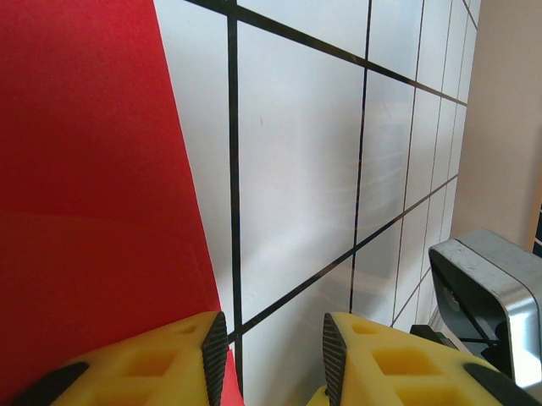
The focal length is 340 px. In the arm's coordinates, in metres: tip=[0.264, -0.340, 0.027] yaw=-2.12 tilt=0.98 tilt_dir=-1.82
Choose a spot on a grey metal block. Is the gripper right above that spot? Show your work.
Grey metal block: pixel (491, 304)
Going straight down, the gripper lands at: (220, 305)
Error right in the image ≈ 0.047 m
Error up in the image ≈ 0.000 m
Image right, in the arm's axes = (cos(yaw), sin(yaw)) = (cos(-2.12), sin(-2.12)) = (-0.522, -0.853)
Image up, in the arm's axes = (-sin(yaw), cos(yaw)) = (0.853, -0.522)
Move = error right × image right + error up × image up = 0.047 × (-0.522, -0.853) + 0.000 × (0.853, -0.522) = (-0.025, -0.040) m
Target = tip + move = (0.264, -0.340) + (-0.025, -0.040) = (0.239, -0.380) m
Length of the move = √((-0.025)² + (-0.040)²) = 0.047 m
Lined up (within 0.02 m)? 0.047 ≥ 0.02, so no
